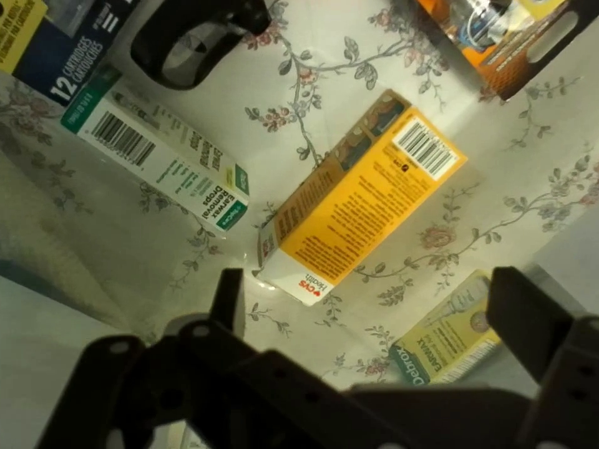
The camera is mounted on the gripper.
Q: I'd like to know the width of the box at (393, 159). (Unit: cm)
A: 6.3 centimetres
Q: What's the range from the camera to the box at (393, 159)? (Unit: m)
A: 0.263 metres
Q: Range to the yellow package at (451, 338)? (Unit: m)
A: 0.360 metres
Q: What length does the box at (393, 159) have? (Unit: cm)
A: 13.8 centimetres
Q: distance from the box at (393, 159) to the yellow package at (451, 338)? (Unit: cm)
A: 17.3 centimetres
